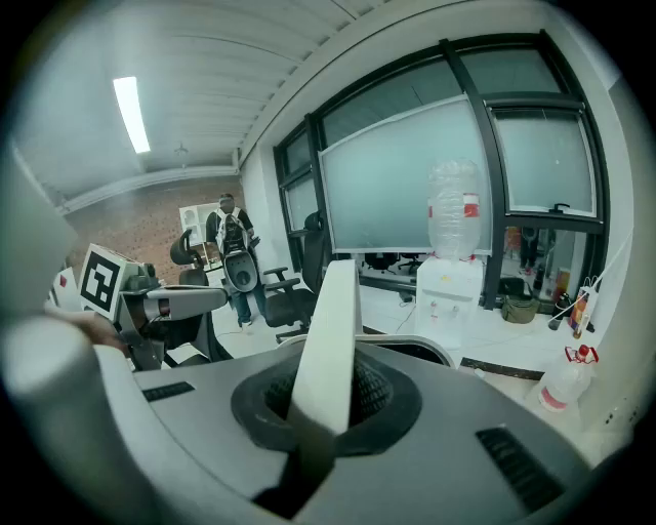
Check which of the point at [193, 243] and the white strap at pixel [330, 339] is farther from the camera.
Answer: the point at [193, 243]
Estimate depth: the point at [300, 125]. Answer in feet.
Answer: 5.7ft
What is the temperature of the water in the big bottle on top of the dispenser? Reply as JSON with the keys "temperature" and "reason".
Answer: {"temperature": null, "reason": "The water's temperature can't be told from a photo."}
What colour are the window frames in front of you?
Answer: Black or very dark grey
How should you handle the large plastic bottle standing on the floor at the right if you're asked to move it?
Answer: Grip it firmly by its handle or neck and keep it upright, since it may be heavy and could spill.
